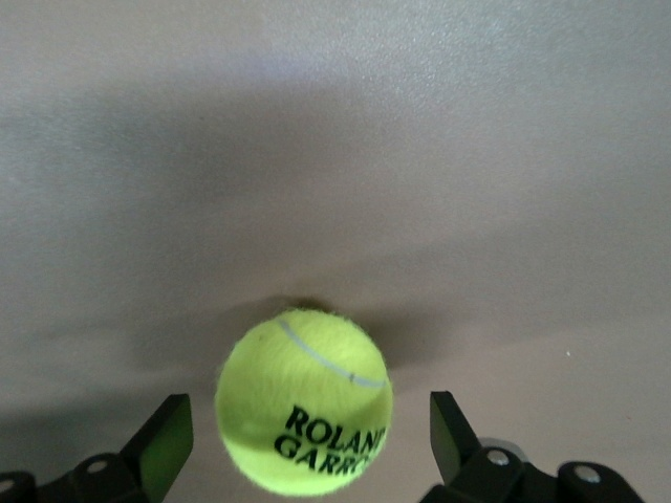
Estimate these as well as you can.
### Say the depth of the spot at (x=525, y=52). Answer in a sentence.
The spot at (x=525, y=52) sits 14.6 cm from the camera.

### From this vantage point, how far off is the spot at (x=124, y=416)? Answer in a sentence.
The camera's distance to the spot at (x=124, y=416) comes out to 20.0 cm.

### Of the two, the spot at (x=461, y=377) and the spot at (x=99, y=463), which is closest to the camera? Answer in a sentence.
Of the spot at (x=461, y=377) and the spot at (x=99, y=463), nearest the camera position is the spot at (x=99, y=463).

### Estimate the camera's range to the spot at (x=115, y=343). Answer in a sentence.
The z-distance from the camera to the spot at (x=115, y=343) is 18.4 cm.

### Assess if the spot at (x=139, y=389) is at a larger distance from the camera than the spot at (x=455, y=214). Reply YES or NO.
YES.

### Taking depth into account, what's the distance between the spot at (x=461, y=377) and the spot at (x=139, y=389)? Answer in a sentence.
The straight-line distance between the spot at (x=461, y=377) and the spot at (x=139, y=389) is 15.6 cm.

